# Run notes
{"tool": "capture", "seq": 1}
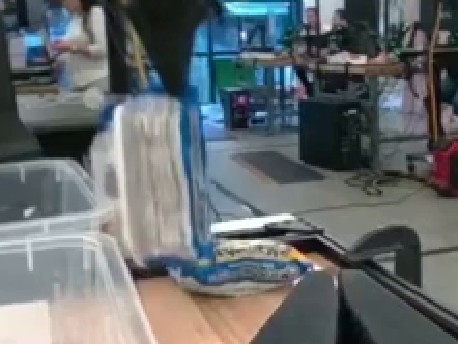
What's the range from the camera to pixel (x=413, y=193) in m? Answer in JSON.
{"answer_m": 4.56}
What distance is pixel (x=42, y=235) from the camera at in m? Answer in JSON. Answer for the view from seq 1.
{"answer_m": 0.44}
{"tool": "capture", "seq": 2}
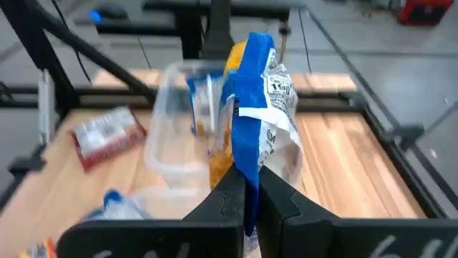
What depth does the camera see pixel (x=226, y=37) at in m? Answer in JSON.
{"answer_m": 0.46}
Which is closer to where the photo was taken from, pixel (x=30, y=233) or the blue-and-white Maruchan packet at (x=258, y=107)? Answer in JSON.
{"answer": "blue-and-white Maruchan packet at (x=258, y=107)"}
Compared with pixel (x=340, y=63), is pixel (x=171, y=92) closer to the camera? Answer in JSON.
{"answer": true}
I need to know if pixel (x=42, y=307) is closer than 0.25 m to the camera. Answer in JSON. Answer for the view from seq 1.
{"answer": false}
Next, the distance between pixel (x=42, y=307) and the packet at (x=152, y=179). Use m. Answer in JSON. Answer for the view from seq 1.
{"answer_m": 0.12}
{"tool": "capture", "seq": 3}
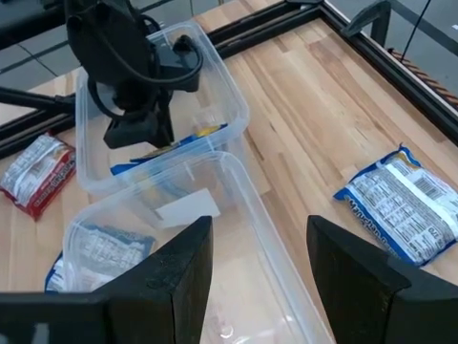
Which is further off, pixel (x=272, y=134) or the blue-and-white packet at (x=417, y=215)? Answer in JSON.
{"answer": "pixel (x=272, y=134)"}
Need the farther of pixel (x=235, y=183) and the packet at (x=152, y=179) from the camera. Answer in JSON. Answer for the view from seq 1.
{"answer": "pixel (x=235, y=183)"}
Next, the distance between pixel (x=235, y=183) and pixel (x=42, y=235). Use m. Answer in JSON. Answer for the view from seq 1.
{"answer_m": 4.65}
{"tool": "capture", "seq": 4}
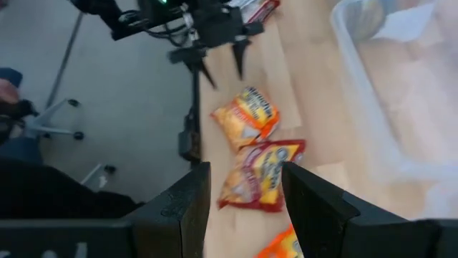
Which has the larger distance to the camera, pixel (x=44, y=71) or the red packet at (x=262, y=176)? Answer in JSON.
{"answer": "pixel (x=44, y=71)"}
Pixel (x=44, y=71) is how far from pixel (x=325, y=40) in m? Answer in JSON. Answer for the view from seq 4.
{"answer_m": 2.90}
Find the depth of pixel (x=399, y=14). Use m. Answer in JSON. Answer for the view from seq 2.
{"answer_m": 3.45}
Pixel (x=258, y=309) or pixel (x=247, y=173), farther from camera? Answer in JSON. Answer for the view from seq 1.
{"answer": "pixel (x=247, y=173)"}
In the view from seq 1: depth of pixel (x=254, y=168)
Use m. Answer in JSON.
{"answer_m": 5.52}
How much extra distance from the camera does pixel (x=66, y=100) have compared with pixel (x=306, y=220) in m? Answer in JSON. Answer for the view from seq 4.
{"answer_m": 1.94}
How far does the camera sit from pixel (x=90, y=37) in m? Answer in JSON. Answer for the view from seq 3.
{"answer_m": 0.25}
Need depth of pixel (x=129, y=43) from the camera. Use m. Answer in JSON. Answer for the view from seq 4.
{"answer_m": 2.14}
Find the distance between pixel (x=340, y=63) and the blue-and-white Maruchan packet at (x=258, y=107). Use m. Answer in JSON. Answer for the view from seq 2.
{"answer_m": 2.83}
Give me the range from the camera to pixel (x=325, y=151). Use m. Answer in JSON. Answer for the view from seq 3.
{"answer_m": 0.46}
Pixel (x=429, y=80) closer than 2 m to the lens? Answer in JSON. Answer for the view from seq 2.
{"answer": false}
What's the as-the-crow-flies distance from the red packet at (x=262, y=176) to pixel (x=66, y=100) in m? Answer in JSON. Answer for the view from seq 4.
{"answer_m": 2.26}
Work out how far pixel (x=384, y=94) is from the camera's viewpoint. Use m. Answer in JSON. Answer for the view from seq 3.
{"answer_m": 0.49}
